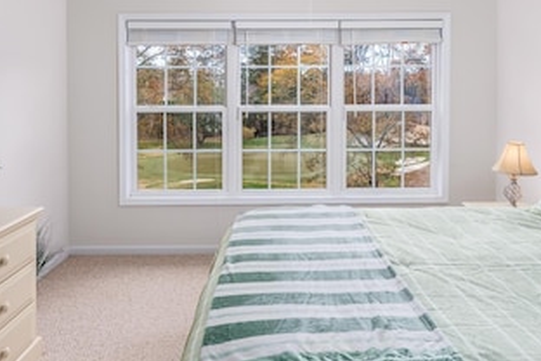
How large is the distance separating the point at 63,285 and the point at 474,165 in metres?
3.26

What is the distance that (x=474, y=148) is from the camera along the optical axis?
185 inches

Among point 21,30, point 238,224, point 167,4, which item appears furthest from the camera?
point 167,4

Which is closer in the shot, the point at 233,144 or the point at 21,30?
the point at 21,30

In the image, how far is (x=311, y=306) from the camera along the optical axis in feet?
5.45

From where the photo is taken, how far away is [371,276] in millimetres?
1956

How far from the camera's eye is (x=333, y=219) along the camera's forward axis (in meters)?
2.81

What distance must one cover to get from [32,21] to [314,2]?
207 cm

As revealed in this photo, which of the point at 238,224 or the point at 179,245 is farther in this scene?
the point at 179,245

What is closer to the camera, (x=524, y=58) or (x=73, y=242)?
(x=524, y=58)

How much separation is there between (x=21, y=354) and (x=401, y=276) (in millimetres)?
1883

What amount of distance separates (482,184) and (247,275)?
130 inches

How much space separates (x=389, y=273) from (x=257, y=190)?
304 cm

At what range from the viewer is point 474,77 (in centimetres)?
463

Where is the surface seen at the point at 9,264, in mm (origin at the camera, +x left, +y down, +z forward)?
(1136, 367, 2698)

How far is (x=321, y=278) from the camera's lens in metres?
1.93

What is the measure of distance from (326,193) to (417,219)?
2074mm

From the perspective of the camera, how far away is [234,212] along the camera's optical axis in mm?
4893

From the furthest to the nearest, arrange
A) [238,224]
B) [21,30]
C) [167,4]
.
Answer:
[167,4], [21,30], [238,224]

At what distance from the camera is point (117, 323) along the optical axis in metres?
3.47

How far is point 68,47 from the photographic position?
479cm

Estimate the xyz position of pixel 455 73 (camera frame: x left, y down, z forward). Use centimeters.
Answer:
(-152, -87, 463)

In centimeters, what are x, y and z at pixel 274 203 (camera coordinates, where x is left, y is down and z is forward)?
(-5, 19, 491)
